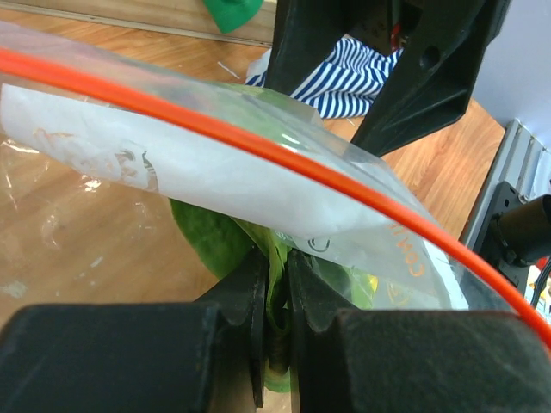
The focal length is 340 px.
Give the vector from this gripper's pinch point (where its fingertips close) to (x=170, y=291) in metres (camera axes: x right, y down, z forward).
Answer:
(-0.071, 0.034, 0.067)

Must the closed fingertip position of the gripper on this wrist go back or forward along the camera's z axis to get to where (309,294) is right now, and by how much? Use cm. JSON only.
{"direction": "back", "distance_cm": 6.0}

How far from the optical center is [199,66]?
31.7 centimetres

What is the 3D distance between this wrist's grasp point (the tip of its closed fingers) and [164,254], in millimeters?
108

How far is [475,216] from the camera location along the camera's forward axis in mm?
401

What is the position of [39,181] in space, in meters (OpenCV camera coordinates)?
(-0.153, -0.018, 0.211)

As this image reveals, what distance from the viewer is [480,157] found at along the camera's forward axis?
1.564 ft

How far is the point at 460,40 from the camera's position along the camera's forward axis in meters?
0.132

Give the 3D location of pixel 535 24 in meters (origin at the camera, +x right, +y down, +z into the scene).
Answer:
(0.395, -0.287, 0.515)

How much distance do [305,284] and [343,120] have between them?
30.8 cm

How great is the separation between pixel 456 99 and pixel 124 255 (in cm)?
21.8

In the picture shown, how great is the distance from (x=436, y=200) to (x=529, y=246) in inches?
4.17

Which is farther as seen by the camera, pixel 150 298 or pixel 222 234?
pixel 150 298

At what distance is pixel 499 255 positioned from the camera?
1.220 ft

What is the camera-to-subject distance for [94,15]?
0.280 metres

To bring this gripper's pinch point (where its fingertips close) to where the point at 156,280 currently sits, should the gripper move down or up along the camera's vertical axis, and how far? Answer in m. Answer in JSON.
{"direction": "down", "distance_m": 0.027}

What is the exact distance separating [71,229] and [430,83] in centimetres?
22.4

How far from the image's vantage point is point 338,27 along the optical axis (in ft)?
0.707

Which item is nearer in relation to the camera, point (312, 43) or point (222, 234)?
point (222, 234)

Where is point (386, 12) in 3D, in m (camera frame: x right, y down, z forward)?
(0.057, -0.106, 0.179)

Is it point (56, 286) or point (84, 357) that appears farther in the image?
point (56, 286)

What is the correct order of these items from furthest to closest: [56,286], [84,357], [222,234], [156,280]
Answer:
[156,280], [56,286], [222,234], [84,357]

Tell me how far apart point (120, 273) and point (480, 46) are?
8.88 inches

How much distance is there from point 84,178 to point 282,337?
18.8 cm

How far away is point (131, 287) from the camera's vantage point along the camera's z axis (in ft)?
0.679

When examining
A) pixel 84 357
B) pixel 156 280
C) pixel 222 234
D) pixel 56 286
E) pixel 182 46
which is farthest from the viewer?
pixel 182 46

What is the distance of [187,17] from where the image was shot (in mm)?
309
